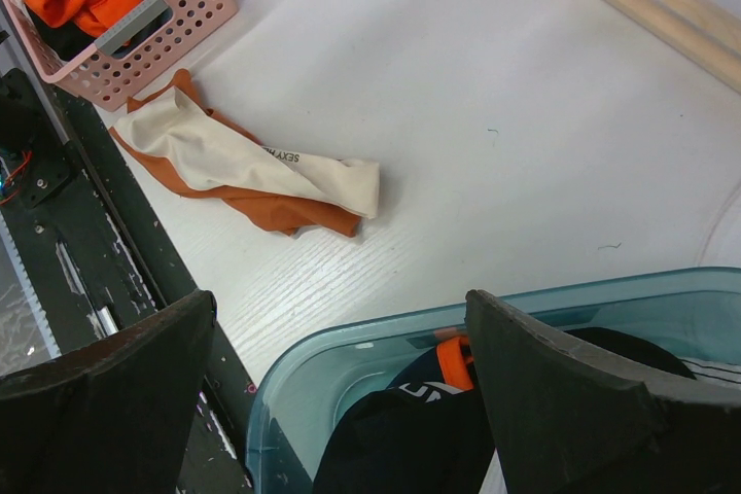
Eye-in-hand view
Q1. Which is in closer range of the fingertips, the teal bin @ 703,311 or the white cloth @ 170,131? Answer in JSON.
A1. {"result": "teal bin"}

